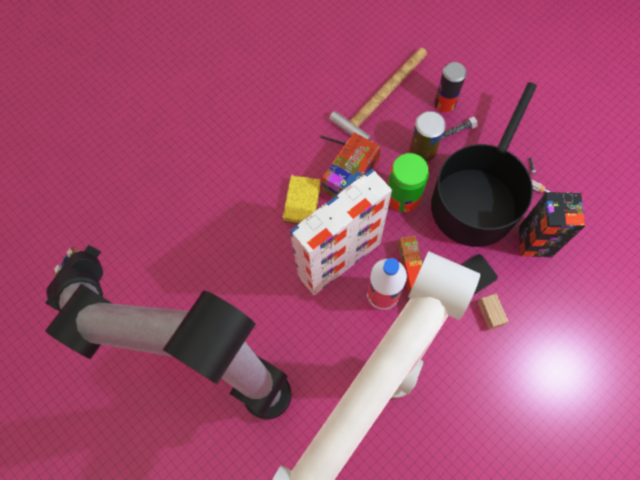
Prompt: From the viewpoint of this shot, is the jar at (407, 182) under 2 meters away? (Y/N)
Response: Y

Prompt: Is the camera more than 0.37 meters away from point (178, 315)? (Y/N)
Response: Y

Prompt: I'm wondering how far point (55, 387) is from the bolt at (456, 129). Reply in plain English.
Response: Just about 1.06 meters.

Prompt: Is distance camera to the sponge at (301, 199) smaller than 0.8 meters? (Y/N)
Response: N

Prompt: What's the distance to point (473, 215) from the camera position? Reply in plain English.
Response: Point (473, 215) sits about 1.37 meters away.

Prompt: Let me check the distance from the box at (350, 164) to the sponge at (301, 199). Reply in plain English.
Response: About 0.14 meters, straight-line.

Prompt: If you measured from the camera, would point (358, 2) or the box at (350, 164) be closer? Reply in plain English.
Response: The box at (350, 164) is the nearer one.

